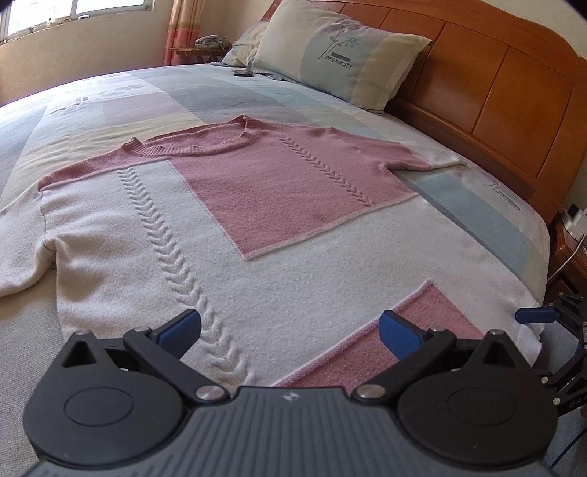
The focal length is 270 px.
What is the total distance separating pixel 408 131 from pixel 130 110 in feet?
2.42

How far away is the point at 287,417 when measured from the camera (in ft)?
0.17

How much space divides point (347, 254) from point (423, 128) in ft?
2.64

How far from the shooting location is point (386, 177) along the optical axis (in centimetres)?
38.8

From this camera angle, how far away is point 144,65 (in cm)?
165.0

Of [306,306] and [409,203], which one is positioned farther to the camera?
[409,203]

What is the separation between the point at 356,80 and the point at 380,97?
3.82 inches

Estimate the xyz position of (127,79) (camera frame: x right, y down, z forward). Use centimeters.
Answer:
(-61.9, -63.6, 75.1)

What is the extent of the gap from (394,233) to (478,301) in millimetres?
122

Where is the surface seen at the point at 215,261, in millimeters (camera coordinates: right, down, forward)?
(-59, 10, 209)

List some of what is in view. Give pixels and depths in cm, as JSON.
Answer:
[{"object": "wooden headboard", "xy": [495, 95], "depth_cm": 58.4}, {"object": "pillow", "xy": [341, 62], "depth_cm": 75.3}]

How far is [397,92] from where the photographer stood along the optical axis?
843 millimetres

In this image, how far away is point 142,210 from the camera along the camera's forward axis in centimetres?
23.5

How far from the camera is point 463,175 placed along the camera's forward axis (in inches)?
21.34

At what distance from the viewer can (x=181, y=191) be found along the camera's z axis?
269 millimetres

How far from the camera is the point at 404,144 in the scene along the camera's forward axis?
1.922ft

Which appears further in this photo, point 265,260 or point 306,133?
point 306,133

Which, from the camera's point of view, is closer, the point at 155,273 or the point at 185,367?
the point at 185,367
